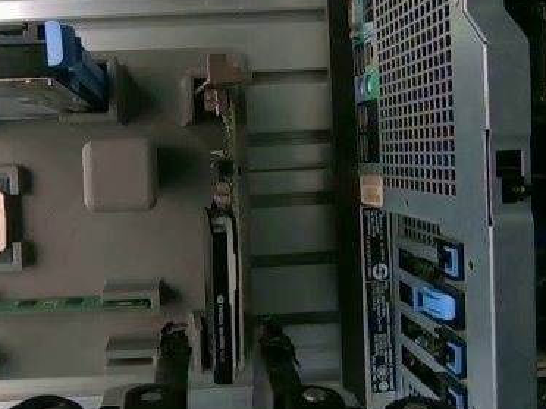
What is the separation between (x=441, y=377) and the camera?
271 mm

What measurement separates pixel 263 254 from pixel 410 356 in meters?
0.110

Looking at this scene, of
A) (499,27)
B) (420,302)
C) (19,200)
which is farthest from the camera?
(19,200)

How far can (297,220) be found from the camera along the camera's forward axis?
386mm

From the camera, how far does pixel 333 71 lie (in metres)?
0.364

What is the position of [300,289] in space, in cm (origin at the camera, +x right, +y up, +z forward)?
(1.7, -5.6, 38.9)

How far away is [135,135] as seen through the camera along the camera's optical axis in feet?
1.180

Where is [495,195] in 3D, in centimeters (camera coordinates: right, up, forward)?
(8.1, 0.3, 22.4)

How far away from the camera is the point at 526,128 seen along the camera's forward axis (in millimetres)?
223

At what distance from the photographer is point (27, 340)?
1.170 ft

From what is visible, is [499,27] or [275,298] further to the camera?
[275,298]

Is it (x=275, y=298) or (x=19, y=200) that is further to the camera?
(x=275, y=298)

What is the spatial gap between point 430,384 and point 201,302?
14.3 cm

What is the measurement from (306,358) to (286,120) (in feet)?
0.515

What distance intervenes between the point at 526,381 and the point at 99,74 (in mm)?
240

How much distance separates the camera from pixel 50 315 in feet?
1.174

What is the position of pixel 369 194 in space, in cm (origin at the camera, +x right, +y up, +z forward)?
(5.6, 0.6, 35.4)

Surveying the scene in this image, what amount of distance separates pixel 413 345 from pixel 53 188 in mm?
239

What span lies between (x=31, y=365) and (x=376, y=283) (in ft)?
0.743

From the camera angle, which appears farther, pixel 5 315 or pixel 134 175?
pixel 5 315

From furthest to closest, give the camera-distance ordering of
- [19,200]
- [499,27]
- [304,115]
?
[304,115] → [19,200] → [499,27]

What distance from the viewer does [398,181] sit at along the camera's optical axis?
311 millimetres

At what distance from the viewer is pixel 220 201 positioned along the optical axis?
306mm
